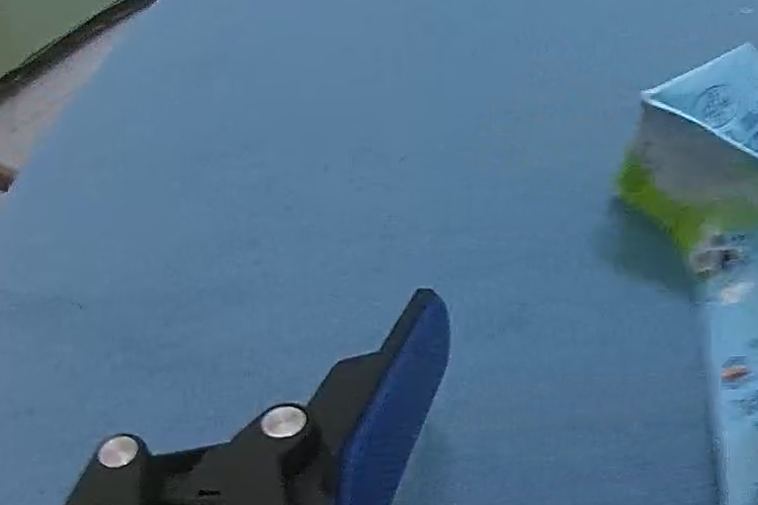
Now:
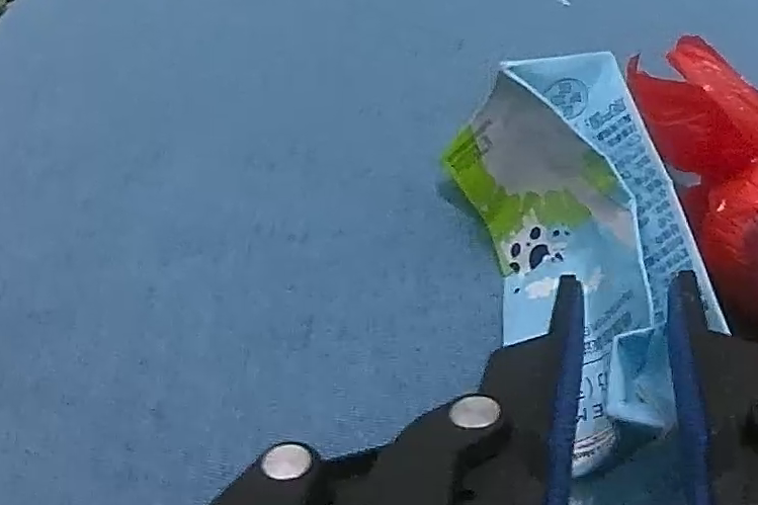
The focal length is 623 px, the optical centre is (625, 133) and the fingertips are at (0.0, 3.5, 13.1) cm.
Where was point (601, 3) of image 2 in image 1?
[755, 15]
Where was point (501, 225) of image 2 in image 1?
[684, 236]
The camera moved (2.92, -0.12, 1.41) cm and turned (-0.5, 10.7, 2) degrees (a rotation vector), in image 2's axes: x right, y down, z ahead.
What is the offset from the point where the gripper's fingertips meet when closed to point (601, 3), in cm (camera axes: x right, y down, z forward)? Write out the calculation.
Match in image 1: (755, 15)
Lens distortion: too large to triangulate
Depth ~ 27.4 cm
Right of the camera = (x - centre x) * depth / focal length = (601 - 625) * 27.4 / 623 = -1.1 cm
Down from the camera = (y - centre y) * depth / focal length = (3 - 133) * 27.4 / 623 = -5.7 cm
From the fingertips = (right, down, depth) - fingertips = (-1.1, -5.7, 27.4) - (0.0, 3.5, 13.1) = (-1.1, -9.2, 14.3) cm
Is that point where the fingertips would close? no
